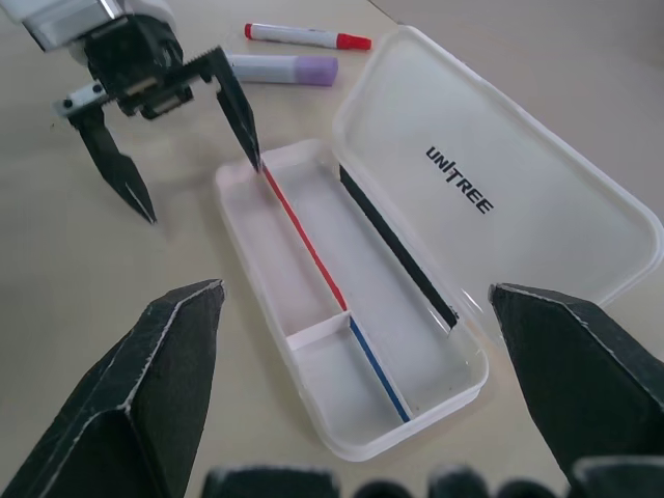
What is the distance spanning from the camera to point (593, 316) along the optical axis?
7.1 cm

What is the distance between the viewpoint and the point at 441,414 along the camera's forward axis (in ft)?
0.624

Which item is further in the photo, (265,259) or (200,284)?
(265,259)

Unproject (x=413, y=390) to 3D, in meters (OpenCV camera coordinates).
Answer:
(0.042, 0.068, 0.198)

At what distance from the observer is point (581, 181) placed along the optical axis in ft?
0.545

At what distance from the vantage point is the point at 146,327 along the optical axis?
0.070 m

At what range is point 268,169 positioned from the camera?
0.285m

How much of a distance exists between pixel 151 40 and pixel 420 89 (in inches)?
5.91

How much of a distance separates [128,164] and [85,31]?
7.6cm

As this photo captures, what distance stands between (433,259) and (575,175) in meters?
0.082

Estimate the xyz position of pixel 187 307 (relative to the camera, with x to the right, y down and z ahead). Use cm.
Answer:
(-2.6, 1.1, 7.7)

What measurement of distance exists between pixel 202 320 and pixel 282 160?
22.3 centimetres

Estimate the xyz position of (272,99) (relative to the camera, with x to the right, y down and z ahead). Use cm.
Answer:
(-4.6, -12.8, 34.7)

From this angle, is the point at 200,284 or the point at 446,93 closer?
the point at 200,284

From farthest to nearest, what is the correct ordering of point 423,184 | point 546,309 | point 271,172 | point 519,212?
point 271,172
point 423,184
point 519,212
point 546,309

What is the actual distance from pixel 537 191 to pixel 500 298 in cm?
10.7

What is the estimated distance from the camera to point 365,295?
0.230m

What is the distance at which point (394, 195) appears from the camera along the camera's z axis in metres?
0.250

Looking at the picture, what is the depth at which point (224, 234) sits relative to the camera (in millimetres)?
262

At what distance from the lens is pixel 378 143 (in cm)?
26.0

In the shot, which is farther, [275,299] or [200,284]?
[275,299]

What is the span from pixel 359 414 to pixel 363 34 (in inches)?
14.28

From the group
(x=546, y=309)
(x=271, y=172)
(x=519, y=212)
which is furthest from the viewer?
(x=271, y=172)
